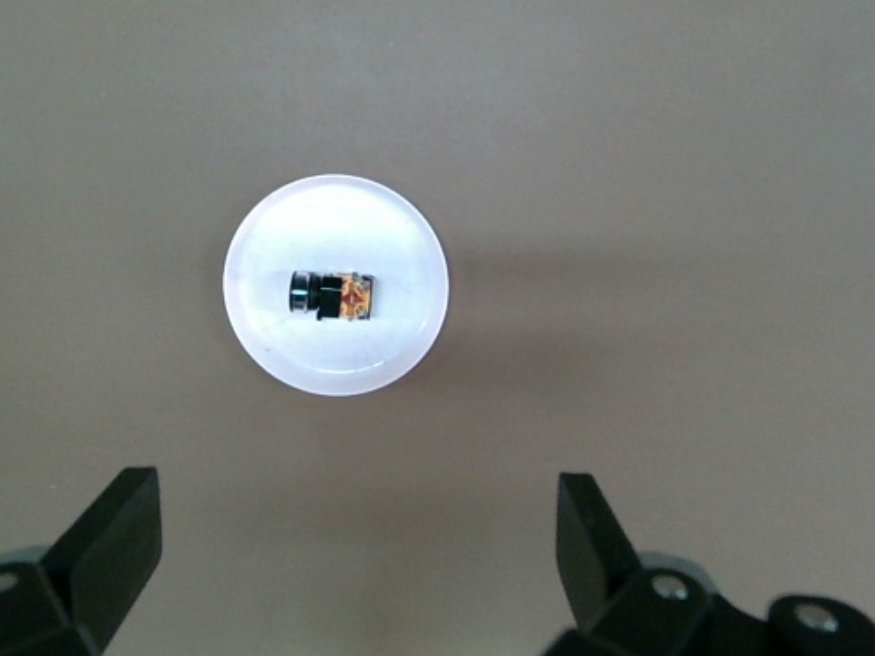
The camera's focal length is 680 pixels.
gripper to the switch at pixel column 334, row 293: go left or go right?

Going by the photo, left.

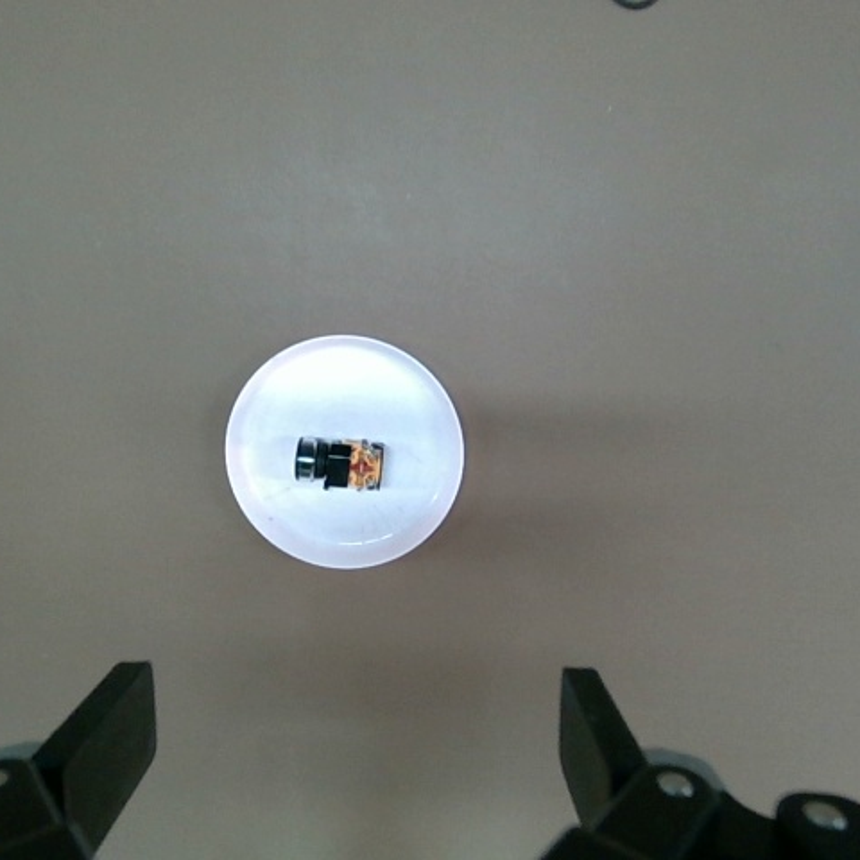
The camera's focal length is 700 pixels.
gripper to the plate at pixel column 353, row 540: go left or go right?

Going by the photo, left.

